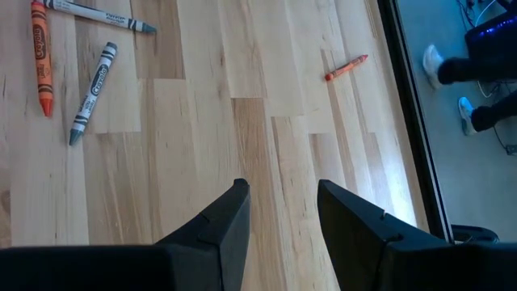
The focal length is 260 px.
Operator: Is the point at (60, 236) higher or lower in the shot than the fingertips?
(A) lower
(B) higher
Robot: (A) lower
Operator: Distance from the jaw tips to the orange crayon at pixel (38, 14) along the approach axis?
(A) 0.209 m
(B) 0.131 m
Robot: (B) 0.131 m
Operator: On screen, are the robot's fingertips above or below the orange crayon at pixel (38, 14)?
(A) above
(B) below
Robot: (B) below
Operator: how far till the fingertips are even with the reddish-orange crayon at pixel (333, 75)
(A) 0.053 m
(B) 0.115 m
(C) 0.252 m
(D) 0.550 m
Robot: (C) 0.252 m
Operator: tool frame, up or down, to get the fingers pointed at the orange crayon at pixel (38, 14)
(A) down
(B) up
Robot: (B) up
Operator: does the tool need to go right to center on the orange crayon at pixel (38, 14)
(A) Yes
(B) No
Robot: (B) No
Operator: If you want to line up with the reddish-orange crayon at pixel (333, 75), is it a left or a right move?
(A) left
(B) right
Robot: (B) right
